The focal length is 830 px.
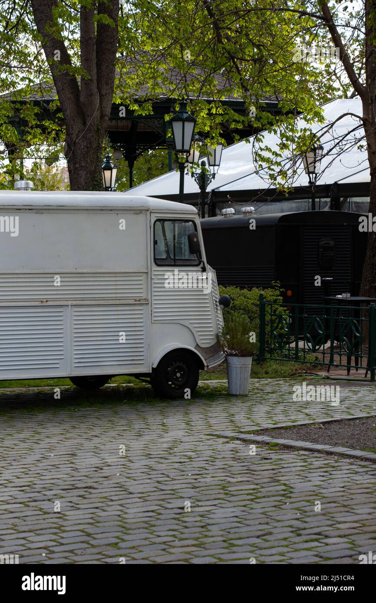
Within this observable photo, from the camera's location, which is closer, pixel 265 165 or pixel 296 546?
pixel 296 546

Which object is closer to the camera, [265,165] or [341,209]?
[341,209]

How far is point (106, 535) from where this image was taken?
5.36 metres

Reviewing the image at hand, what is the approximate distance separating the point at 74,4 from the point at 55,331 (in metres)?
8.69

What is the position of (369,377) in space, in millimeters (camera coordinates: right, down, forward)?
(2953, 1239, 13516)

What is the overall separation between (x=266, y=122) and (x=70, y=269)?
905 cm

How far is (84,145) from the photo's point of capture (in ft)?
48.4

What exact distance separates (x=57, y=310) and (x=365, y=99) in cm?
821

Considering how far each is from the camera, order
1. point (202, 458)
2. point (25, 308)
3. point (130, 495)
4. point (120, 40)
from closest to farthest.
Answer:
point (130, 495), point (202, 458), point (25, 308), point (120, 40)

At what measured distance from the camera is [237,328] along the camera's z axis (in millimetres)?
11570

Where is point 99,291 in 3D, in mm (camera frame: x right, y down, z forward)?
(-1174, -129, 10992)

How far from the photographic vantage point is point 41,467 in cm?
747

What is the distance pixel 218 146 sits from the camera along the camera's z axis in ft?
66.8

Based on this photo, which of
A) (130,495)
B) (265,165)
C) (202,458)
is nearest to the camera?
(130,495)

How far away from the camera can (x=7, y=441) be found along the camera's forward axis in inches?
344

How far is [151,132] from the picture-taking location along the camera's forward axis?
43.2 metres

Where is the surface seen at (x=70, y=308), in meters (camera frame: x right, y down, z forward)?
(-1.54, 0.09, 10.83)

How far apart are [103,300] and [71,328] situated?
0.58 meters

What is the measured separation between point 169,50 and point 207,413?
9673mm

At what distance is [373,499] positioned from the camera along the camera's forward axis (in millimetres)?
6176

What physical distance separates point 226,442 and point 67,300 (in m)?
3.37

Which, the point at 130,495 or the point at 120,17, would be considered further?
the point at 120,17
